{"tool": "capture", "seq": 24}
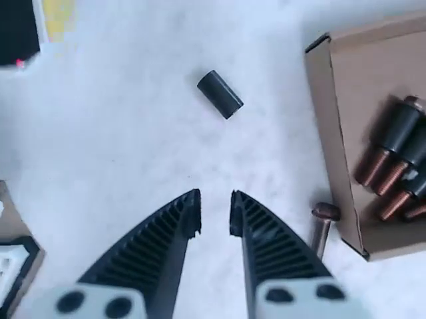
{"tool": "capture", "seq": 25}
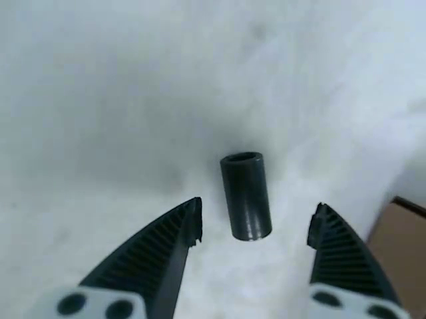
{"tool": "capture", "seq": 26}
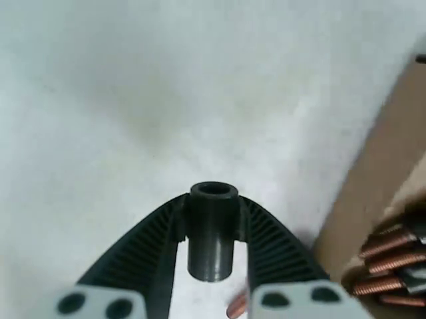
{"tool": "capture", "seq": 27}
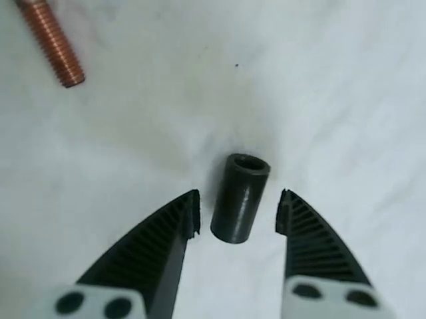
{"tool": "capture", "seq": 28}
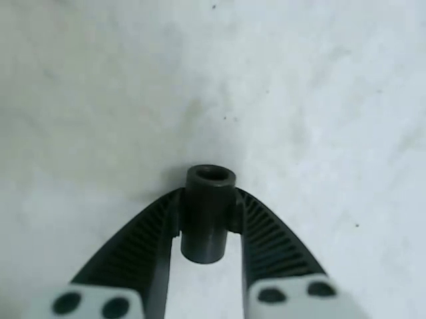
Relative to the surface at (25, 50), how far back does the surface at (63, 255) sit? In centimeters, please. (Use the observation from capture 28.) 3.5cm
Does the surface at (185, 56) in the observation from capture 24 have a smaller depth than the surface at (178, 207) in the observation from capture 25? no
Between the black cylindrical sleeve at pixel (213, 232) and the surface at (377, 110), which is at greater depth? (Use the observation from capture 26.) the surface at (377, 110)
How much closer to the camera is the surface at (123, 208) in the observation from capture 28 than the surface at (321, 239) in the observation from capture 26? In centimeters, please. 3.3cm
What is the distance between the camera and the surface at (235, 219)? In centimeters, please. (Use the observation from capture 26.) 12.0cm
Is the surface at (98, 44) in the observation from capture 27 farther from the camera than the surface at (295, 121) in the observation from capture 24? no
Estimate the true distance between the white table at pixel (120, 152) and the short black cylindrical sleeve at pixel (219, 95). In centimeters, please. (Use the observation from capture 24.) 8.8cm
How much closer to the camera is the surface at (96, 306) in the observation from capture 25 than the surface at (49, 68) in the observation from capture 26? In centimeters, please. 6.7cm
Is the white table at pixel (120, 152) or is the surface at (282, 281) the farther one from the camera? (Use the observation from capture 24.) the white table at pixel (120, 152)
